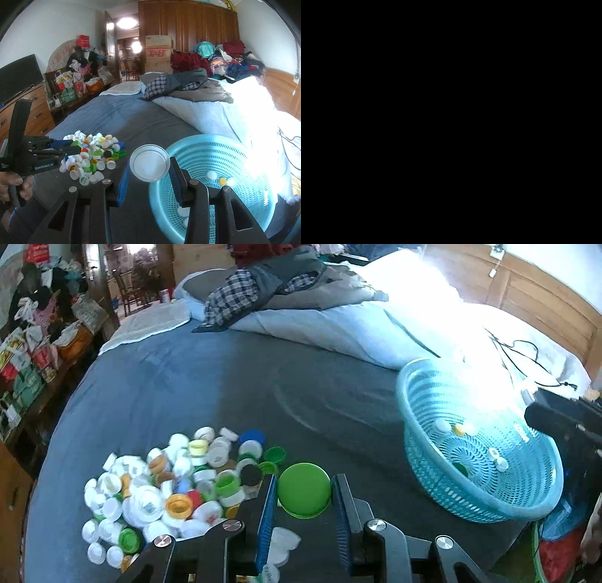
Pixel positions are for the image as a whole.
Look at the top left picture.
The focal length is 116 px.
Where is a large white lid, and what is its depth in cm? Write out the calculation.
Pixel: (149, 163)
Edge pixels: (135, 175), (165, 149)
Span in the image = √((165 - 135)² + (175 - 149)²) = 40 px
Actual span ≈ 3.9 cm
Distance from the camera = focal length × actual span / span in the image = 116 × 3.9 / 40 = 11.3 cm
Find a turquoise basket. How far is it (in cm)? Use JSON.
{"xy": [188, 148], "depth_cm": 32.8}
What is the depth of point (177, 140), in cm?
49.0
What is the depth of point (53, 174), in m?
0.297
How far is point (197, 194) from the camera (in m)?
0.060
